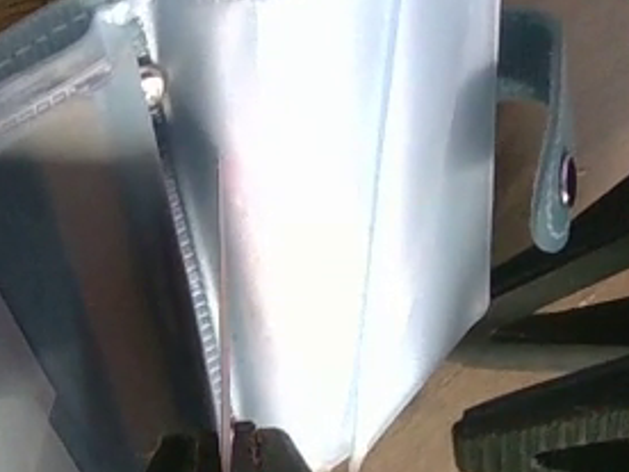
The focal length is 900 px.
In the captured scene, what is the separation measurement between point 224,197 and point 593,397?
0.279 ft

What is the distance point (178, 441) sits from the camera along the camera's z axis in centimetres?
8.8

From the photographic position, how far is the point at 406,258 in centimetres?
15.8

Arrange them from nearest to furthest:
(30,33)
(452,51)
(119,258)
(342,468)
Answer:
(30,33)
(119,258)
(452,51)
(342,468)

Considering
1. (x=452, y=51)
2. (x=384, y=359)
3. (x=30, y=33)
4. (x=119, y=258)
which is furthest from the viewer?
(x=384, y=359)

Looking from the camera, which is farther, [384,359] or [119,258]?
[384,359]

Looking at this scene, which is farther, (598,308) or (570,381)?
(598,308)

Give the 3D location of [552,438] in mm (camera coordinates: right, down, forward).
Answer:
(44, 37, 175)

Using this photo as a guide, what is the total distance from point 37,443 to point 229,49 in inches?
2.29

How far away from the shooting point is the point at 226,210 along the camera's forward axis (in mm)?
125

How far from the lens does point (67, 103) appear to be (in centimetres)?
10.3

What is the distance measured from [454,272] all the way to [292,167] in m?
0.058

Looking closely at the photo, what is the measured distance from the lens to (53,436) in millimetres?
121

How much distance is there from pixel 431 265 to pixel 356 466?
0.134ft

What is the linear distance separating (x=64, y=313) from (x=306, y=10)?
0.051 metres

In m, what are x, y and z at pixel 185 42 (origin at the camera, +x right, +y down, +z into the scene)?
(-0.016, -0.025, 0.110)

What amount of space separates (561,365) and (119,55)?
145 millimetres

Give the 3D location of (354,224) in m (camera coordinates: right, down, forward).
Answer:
(0.006, -0.002, 0.142)

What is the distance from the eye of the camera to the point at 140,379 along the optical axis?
0.130 metres

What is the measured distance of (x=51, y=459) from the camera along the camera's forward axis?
0.122m

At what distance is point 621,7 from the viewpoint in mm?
222

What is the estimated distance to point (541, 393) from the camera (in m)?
0.176
